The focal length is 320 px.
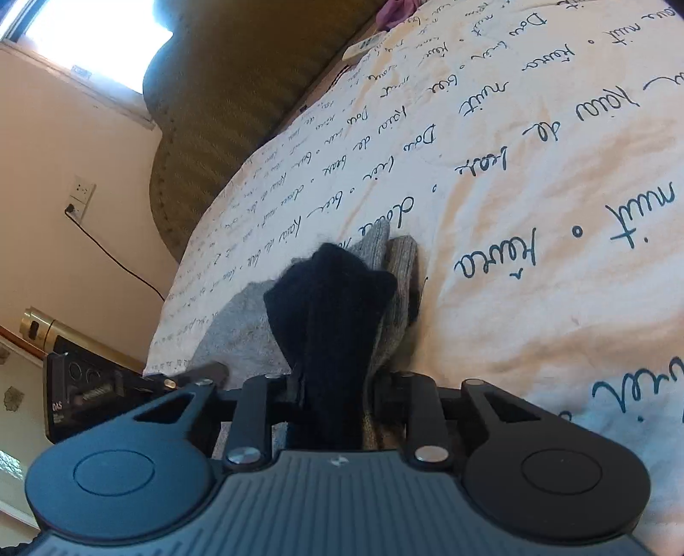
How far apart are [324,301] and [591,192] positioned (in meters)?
0.119

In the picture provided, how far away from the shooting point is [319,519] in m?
0.041

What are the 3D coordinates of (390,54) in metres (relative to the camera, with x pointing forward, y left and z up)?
(0.351, -0.069, 0.323)

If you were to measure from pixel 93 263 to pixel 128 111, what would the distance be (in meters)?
0.567

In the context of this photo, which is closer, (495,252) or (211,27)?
(495,252)

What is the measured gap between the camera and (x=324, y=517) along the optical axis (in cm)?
4.1

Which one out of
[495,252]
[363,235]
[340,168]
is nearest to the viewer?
[495,252]

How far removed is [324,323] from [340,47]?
4.081 feet

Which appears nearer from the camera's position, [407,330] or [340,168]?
[407,330]

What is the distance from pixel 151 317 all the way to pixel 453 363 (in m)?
1.223

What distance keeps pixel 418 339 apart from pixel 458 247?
48 millimetres

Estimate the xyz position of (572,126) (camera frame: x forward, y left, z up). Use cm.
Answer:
(10.9, -11.3, 7.9)

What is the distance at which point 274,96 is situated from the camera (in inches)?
37.69

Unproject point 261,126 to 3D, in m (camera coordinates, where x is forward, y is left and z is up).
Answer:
(0.988, 0.271, 0.563)

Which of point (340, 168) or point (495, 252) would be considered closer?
point (495, 252)

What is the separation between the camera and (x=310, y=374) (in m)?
0.109

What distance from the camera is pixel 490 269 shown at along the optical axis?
4.90 inches

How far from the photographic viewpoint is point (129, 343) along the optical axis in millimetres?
1035

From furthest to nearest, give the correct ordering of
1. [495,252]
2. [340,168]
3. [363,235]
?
[340,168] → [363,235] → [495,252]

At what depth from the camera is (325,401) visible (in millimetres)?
105

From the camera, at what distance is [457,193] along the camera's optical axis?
0.159 meters

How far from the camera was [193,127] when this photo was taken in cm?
90.1

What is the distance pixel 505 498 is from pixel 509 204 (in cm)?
12.4
